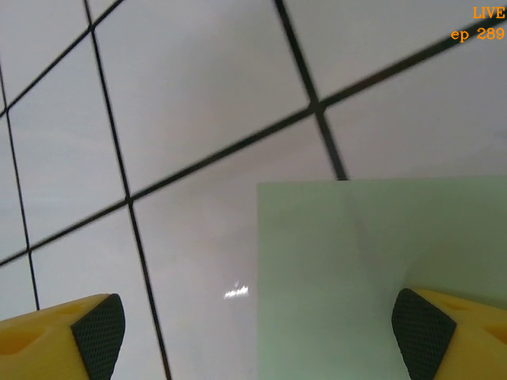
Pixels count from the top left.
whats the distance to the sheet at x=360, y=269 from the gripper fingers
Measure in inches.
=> ~1.3 in.
